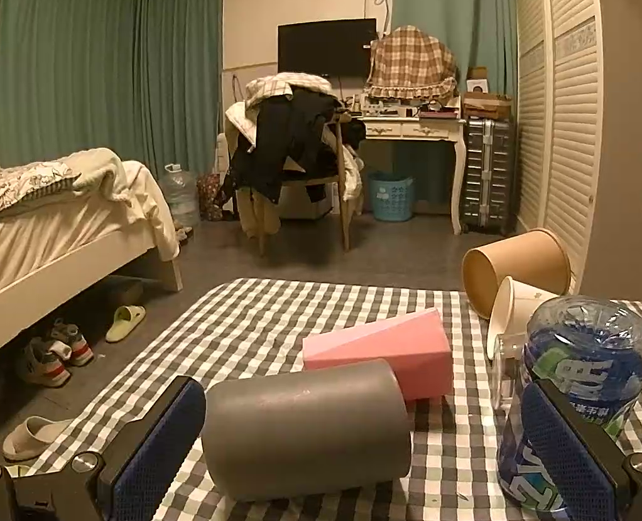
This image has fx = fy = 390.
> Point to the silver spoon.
no silver spoon visible
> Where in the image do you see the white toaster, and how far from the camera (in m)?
not found
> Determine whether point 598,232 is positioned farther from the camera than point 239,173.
no
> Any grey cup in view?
yes
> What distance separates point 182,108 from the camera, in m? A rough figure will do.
3.2 m
